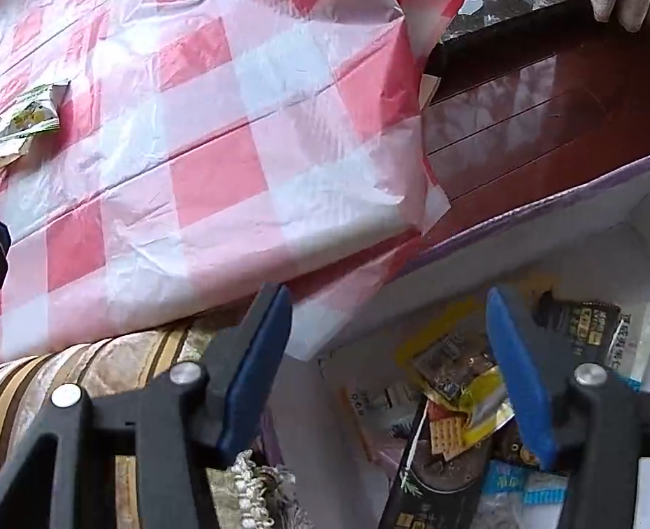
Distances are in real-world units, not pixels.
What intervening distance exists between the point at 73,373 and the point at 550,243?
305 mm

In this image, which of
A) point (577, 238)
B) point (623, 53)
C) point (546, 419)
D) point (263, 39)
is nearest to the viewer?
point (546, 419)

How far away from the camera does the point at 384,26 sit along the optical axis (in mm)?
215

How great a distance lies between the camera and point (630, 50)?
2.796 feet

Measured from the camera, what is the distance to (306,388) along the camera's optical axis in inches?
11.00

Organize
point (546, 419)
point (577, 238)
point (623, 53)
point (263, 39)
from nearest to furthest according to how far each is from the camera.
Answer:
point (546, 419)
point (263, 39)
point (577, 238)
point (623, 53)

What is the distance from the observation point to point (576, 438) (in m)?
0.07

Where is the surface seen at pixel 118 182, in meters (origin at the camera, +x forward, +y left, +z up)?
(0.256, 0.136, 0.047)

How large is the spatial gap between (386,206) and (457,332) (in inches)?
4.97

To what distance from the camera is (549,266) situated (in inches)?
11.86

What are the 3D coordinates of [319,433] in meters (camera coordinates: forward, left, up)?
(0.276, 0.007, -0.115)

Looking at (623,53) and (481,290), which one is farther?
(623,53)

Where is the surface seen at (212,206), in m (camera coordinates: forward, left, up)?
(0.231, 0.062, 0.030)

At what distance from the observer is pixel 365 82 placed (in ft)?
0.72

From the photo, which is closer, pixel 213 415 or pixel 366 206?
pixel 213 415

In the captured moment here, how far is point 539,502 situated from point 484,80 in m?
0.95

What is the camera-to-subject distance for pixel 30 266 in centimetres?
25.6

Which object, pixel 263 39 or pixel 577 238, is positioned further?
pixel 577 238

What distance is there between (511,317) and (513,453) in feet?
0.69

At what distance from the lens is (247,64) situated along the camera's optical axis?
0.848 ft

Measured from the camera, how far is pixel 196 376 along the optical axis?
0.279 ft

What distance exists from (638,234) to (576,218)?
10.7 cm

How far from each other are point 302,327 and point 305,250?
4.1 centimetres
